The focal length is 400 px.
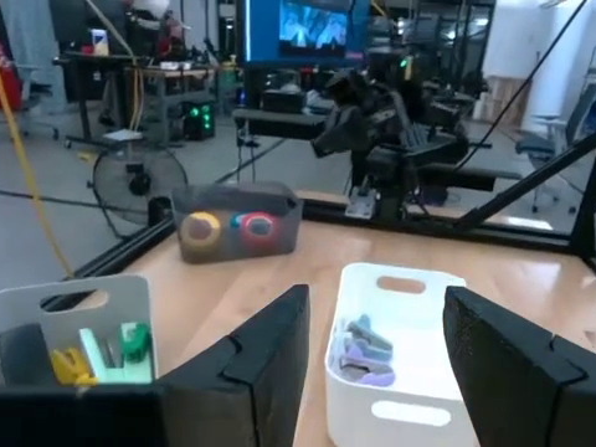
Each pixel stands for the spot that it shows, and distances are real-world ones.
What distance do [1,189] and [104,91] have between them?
160.1 centimetres

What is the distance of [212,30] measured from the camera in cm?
510.2

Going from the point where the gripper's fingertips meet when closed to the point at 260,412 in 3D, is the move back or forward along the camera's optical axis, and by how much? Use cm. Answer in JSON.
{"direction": "back", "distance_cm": 4.5}

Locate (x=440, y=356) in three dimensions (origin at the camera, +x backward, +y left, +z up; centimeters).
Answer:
(-43.6, -16.0, -15.0)

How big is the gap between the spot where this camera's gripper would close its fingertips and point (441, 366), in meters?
0.367

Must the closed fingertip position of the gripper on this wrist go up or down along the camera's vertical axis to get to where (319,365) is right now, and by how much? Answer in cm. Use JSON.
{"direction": "down", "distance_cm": 13.1}

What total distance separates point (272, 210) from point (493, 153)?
0.831 m

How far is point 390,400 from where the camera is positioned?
0.289 meters

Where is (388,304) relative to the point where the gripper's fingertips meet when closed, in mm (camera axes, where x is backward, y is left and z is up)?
(-366, -88, -77)

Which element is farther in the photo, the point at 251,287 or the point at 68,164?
the point at 68,164

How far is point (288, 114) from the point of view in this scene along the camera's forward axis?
1131 millimetres

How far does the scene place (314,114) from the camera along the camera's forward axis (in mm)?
1128

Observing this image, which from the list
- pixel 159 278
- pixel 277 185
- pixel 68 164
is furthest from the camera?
pixel 68 164

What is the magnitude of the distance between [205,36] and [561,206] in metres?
4.436

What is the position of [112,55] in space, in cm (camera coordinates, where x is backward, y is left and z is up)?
(-421.2, 184.4, 168.4)

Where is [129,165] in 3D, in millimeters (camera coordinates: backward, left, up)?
(-2707, 1076, 372)

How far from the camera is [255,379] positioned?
0.061 m

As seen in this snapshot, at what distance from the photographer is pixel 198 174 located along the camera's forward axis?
395.3 cm

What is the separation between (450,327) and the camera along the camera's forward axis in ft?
0.314

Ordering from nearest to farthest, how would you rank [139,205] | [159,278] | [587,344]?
[587,344], [159,278], [139,205]

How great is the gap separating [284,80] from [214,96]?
14.620ft

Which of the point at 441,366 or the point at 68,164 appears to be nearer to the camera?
the point at 441,366

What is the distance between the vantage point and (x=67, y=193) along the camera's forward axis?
347.5 cm

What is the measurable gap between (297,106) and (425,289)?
80.0cm

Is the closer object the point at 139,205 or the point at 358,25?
the point at 358,25

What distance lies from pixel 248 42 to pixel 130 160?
1.936m

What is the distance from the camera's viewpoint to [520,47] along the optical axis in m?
4.254
